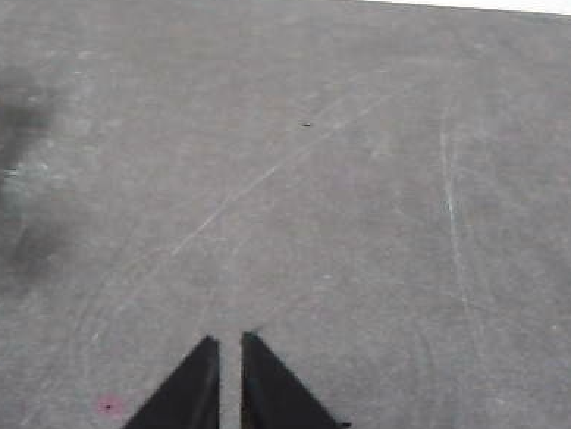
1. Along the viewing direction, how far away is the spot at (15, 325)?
Around 272 millimetres.
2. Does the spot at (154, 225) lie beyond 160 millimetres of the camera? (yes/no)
Yes
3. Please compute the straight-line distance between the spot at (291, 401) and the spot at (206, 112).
It comes to 374 millimetres.
